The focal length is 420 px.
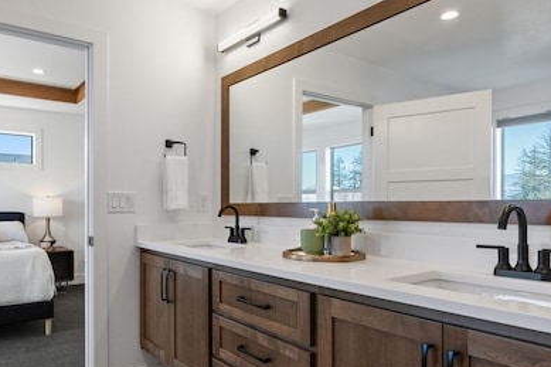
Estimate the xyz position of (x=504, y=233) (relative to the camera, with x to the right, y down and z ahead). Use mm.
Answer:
(786, 178, 1574)

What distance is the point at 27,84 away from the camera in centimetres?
493

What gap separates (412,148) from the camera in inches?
73.3

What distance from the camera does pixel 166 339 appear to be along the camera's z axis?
7.23ft

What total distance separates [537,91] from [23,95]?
5215mm

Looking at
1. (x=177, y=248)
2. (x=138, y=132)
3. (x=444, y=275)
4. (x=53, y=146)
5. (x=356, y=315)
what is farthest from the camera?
(x=53, y=146)

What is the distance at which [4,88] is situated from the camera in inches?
188

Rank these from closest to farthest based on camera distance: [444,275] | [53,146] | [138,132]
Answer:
[444,275] → [138,132] → [53,146]

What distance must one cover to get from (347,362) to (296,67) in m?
1.58

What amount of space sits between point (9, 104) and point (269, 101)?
4411 millimetres

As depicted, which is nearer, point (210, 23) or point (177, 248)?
point (177, 248)

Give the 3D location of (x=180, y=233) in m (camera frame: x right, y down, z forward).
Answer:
(-0.62, 0.32, 2.67)

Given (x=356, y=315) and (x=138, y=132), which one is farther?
(x=138, y=132)

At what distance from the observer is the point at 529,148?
4.99 feet

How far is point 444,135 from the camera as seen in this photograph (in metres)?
1.76

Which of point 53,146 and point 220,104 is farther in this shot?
point 53,146

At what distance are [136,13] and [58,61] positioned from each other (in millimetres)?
2160

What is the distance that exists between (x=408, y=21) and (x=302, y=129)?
705 mm

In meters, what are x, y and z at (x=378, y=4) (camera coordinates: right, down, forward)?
(0.44, -0.78, 1.97)

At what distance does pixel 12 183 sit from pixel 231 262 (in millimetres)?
4961

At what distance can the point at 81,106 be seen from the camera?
546 centimetres

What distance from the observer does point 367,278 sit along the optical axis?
53.5 inches

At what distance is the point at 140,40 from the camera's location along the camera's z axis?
101 inches
